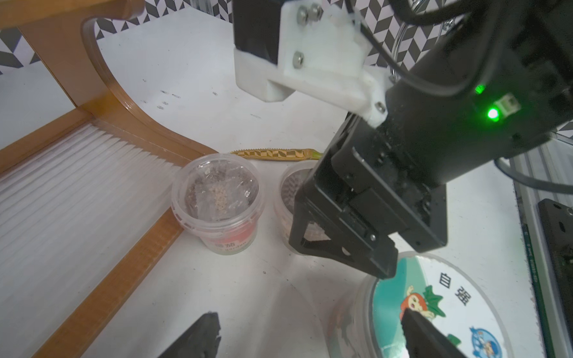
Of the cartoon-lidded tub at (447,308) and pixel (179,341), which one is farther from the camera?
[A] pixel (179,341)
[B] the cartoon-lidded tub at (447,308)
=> [B] the cartoon-lidded tub at (447,308)
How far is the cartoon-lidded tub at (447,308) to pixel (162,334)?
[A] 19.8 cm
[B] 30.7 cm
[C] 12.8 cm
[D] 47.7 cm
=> [A] 19.8 cm
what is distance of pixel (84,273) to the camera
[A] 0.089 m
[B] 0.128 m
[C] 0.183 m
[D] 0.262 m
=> [C] 0.183 m
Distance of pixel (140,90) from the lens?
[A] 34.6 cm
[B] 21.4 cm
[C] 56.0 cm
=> [A] 34.6 cm
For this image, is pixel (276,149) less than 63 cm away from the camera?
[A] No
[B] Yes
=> [B] Yes
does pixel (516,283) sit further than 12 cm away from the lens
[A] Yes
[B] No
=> [A] Yes
